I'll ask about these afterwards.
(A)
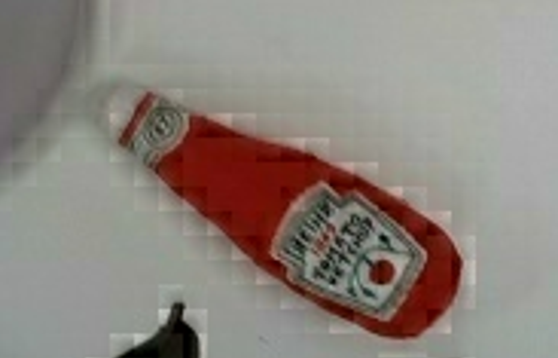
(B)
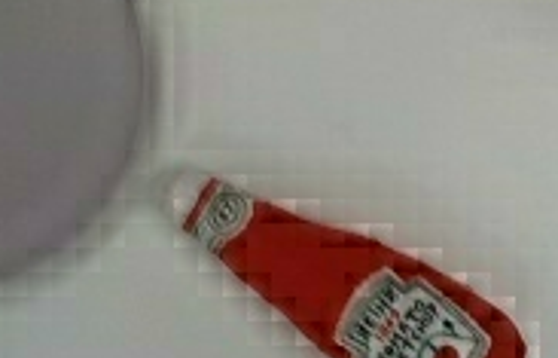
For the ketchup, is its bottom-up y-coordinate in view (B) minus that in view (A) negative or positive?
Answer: negative
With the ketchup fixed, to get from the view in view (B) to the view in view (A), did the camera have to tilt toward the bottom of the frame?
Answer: yes
